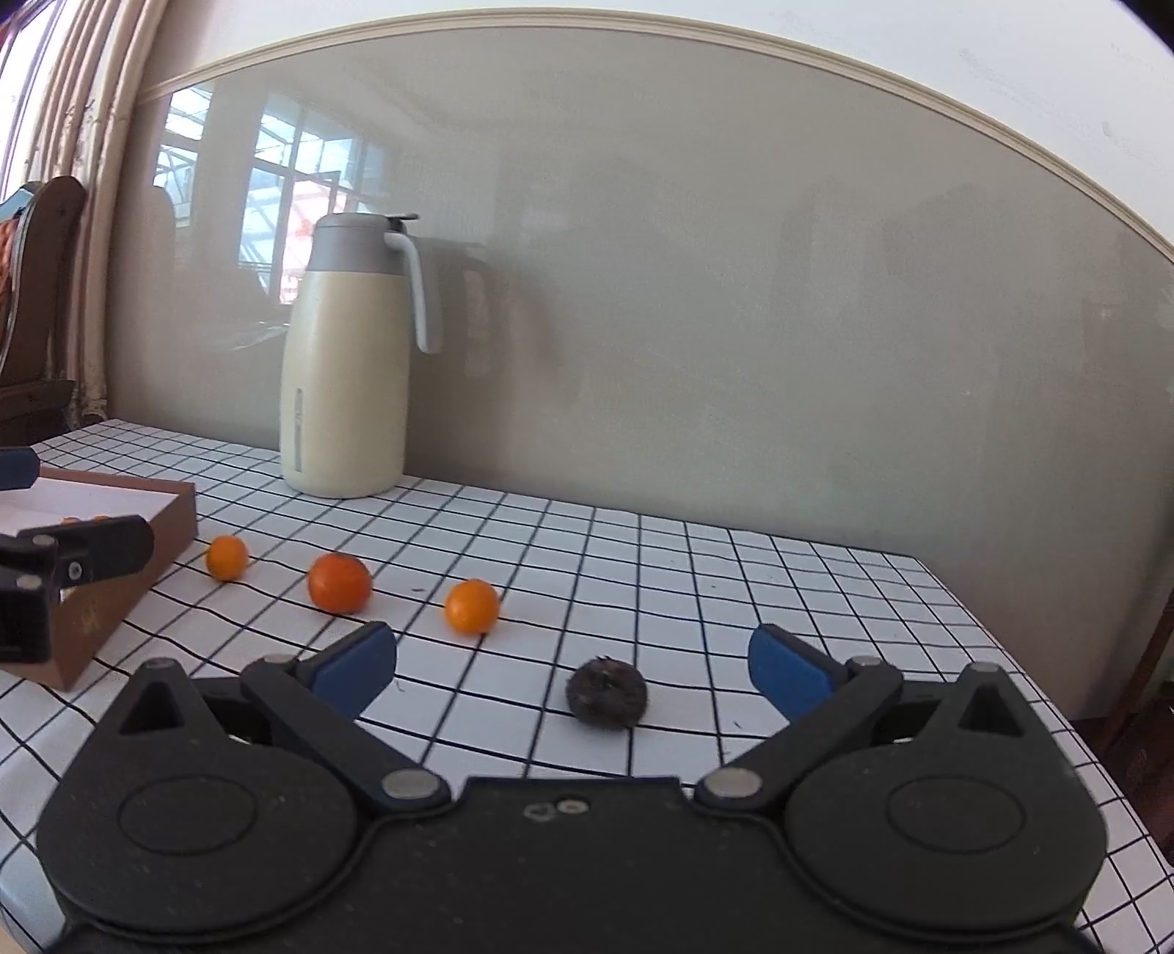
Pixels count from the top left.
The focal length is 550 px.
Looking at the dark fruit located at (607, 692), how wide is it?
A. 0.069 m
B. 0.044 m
B. 0.044 m
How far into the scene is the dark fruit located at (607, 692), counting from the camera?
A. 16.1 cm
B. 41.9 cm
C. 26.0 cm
C. 26.0 cm
